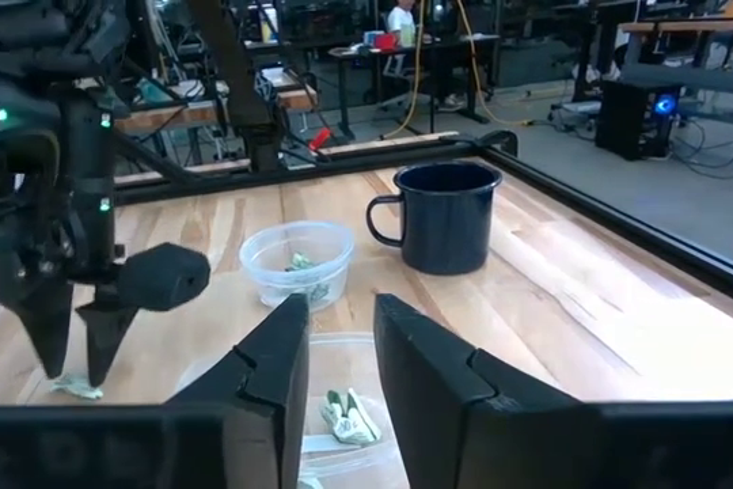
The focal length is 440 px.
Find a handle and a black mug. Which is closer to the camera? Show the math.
Handle: at (387, 198), depth ≈ 45.5 cm
Black mug: at (436, 211), depth ≈ 40.7 cm
Depths: 40.7 < 45.5
Answer: black mug
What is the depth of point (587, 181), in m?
2.617
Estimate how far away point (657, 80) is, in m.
2.745
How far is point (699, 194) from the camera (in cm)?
230.3
